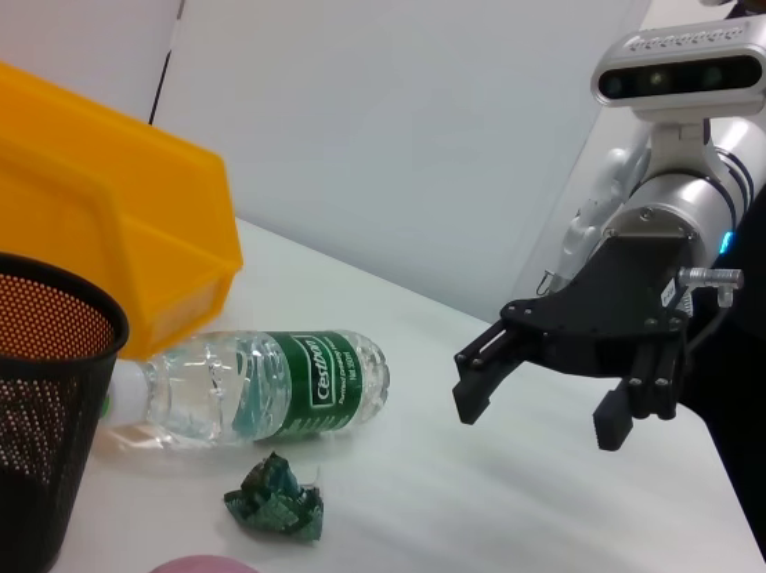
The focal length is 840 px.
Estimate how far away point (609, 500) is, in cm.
56.0
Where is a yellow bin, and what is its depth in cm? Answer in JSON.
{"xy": [2, 162], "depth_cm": 41.6}
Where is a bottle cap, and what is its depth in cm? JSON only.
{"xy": [125, 408], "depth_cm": 39.4}
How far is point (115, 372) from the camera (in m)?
0.391
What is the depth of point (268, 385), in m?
0.438
